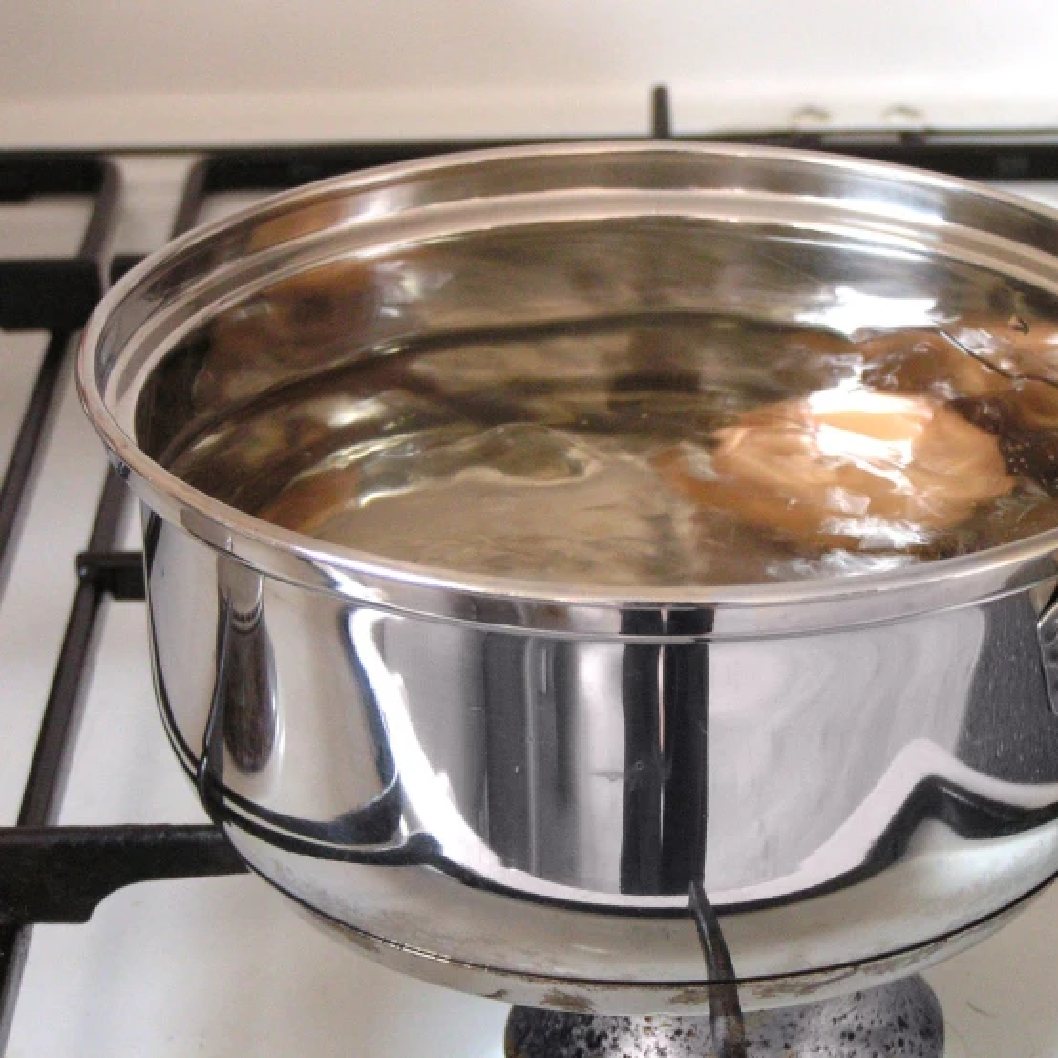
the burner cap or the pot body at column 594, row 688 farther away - the burner cap
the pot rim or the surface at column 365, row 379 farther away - the surface at column 365, row 379
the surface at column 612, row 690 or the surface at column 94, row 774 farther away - the surface at column 94, row 774
